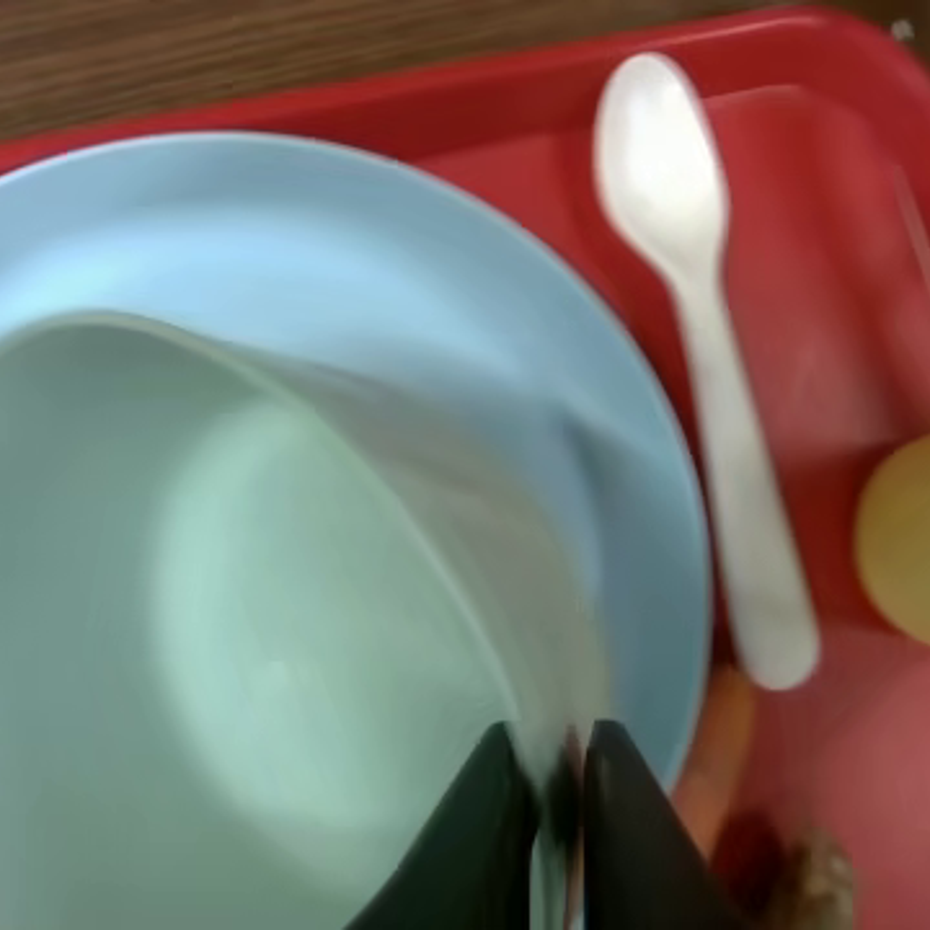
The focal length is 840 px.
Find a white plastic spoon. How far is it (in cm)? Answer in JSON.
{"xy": [662, 192], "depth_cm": 20.5}
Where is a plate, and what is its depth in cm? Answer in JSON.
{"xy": [272, 241], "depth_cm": 17.6}
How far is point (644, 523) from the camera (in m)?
0.194
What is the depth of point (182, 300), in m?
0.173
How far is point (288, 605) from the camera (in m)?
0.132
